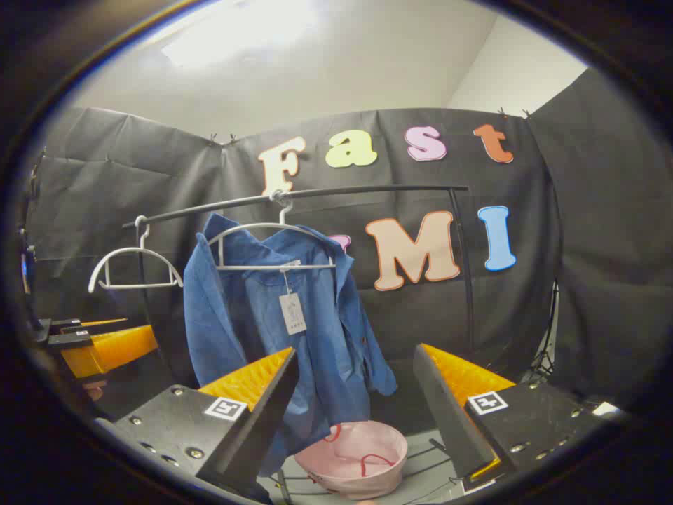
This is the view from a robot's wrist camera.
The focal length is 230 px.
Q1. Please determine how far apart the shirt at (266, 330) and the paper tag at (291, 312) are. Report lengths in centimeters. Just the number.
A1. 7.5

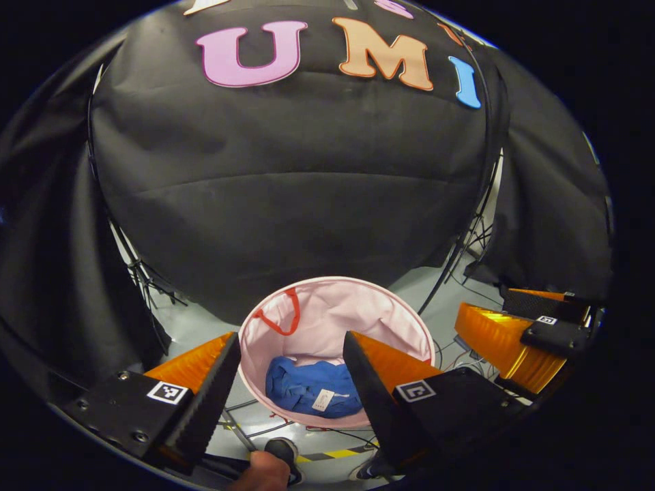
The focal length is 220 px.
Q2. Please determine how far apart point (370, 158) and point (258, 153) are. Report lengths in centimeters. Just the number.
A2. 30.1

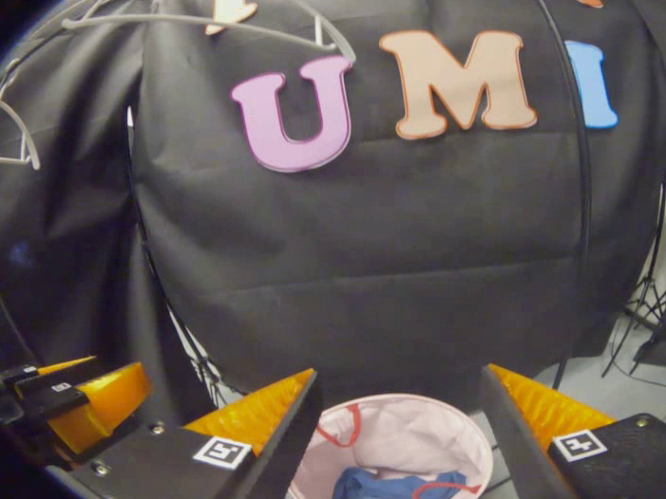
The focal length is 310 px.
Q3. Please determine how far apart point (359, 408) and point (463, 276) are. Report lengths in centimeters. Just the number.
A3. 42.8

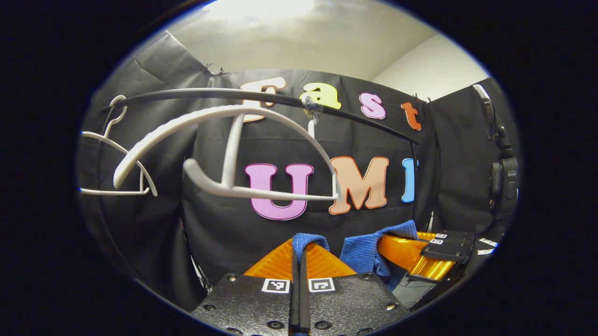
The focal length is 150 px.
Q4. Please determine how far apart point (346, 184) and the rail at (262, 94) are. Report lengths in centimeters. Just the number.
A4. 56.0

